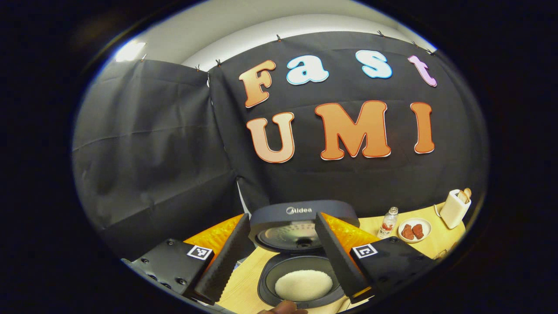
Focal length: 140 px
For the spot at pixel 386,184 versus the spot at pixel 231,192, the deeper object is the spot at pixel 231,192.
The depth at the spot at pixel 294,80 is 65.5 centimetres.
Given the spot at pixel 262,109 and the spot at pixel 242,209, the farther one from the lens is the spot at pixel 242,209.
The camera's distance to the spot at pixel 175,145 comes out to 59.8 centimetres.
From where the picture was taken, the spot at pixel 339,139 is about 61.7 centimetres away.
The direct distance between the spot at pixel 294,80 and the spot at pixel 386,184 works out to 81.6 centimetres.
